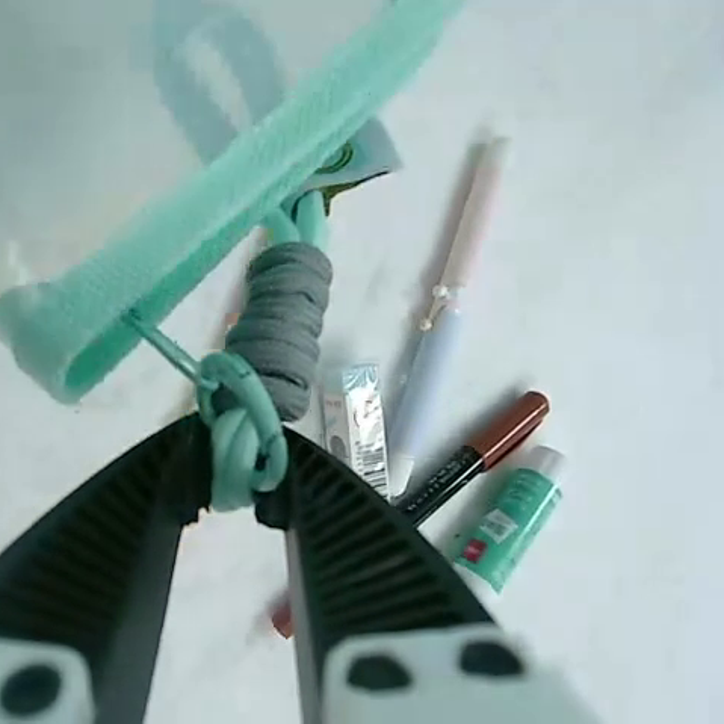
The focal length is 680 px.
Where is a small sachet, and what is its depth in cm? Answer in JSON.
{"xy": [358, 422], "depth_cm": 24.2}
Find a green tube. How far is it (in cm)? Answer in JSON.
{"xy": [514, 523], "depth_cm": 27.5}
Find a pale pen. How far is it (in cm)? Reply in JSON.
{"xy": [445, 324], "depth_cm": 26.7}
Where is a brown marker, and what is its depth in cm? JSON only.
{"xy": [479, 448], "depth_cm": 27.2}
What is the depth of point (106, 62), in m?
0.223
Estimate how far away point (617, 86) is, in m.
0.306
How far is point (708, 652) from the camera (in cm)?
34.1
